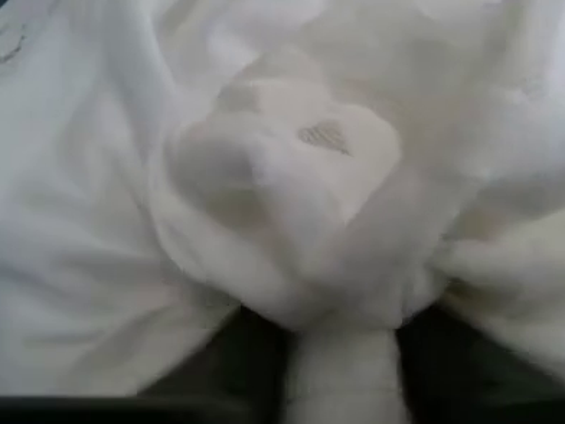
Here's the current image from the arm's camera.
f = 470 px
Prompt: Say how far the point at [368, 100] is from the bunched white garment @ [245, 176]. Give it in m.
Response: It's about 0.036 m.

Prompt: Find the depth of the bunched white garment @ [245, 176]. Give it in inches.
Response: Close to 3.7 in.

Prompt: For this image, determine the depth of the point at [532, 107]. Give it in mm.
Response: Depth: 87 mm.

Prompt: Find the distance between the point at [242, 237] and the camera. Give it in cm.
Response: About 9.5 cm.

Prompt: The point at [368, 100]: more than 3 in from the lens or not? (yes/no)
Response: Yes.

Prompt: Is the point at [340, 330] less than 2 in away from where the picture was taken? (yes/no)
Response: No.

